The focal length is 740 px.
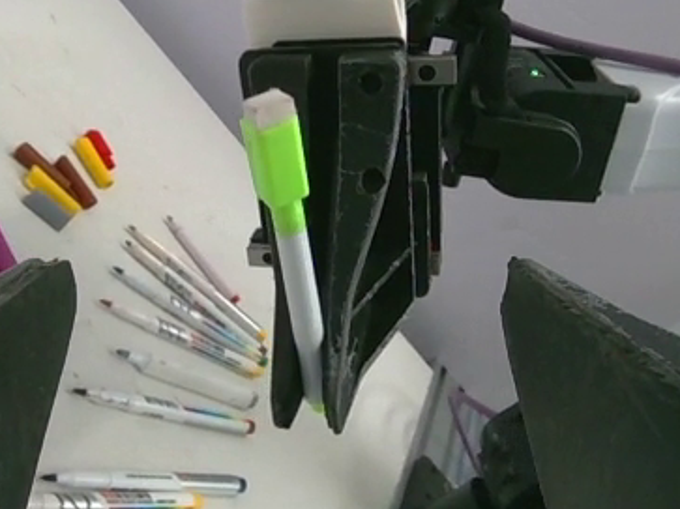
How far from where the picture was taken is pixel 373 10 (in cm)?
25.4

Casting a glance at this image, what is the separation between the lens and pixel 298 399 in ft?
0.77

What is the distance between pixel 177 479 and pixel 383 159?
240 mm

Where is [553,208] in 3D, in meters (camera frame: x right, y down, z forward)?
(0.222, -0.049, 0.783)

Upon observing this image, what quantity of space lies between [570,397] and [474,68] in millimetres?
236

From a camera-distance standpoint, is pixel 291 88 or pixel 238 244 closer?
pixel 291 88

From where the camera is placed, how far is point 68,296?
0.477ft

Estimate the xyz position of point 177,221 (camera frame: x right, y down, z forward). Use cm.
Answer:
(-13.1, -2.6, 58.1)

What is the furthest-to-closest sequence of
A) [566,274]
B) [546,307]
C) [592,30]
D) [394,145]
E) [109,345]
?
[566,274]
[592,30]
[109,345]
[394,145]
[546,307]

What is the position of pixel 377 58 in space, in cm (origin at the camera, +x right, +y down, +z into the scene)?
(1.2, -6.5, 24.0)

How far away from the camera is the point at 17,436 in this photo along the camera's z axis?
12.0 centimetres

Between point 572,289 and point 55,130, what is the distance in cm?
48.3

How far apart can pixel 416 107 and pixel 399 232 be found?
4.7 centimetres

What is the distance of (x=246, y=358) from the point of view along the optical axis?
521 millimetres

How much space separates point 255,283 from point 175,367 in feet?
0.56

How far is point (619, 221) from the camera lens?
77.1 cm

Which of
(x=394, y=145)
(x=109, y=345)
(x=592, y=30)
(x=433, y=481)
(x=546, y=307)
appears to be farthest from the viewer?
(x=592, y=30)

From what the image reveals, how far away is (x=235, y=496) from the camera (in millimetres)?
435

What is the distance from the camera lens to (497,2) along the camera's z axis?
325mm

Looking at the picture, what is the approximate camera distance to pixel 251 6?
260 mm

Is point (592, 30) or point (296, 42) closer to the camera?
point (296, 42)

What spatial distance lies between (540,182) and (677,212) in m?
0.48

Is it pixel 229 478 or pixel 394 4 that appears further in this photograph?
pixel 229 478
